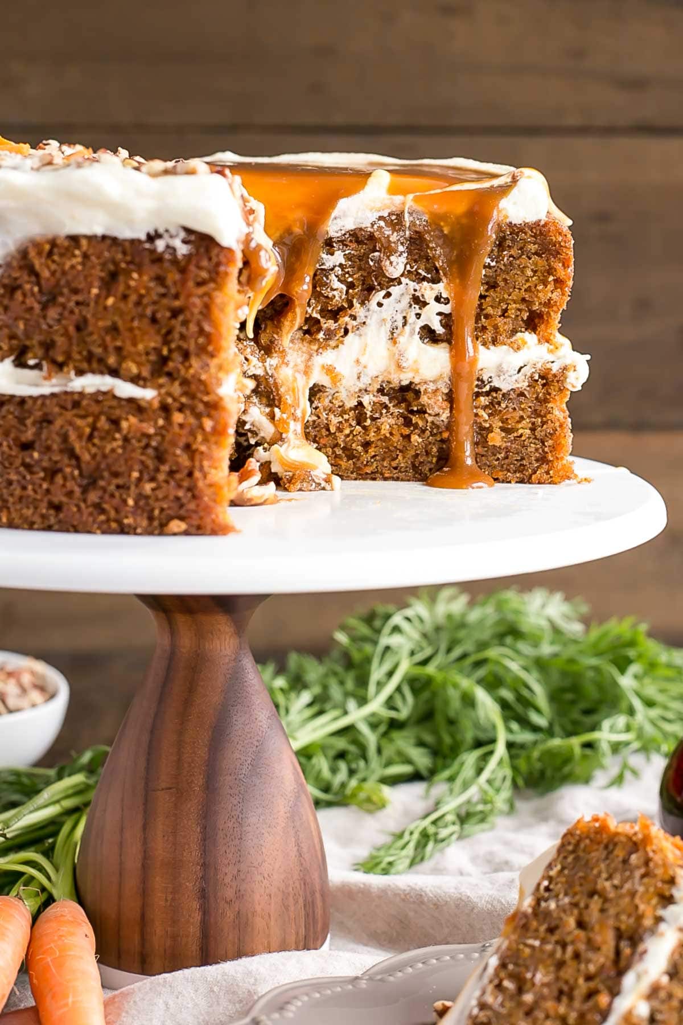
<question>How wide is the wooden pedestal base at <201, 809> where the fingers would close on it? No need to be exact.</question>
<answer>7 cm</answer>
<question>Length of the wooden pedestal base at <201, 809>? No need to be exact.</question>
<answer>12 cm</answer>
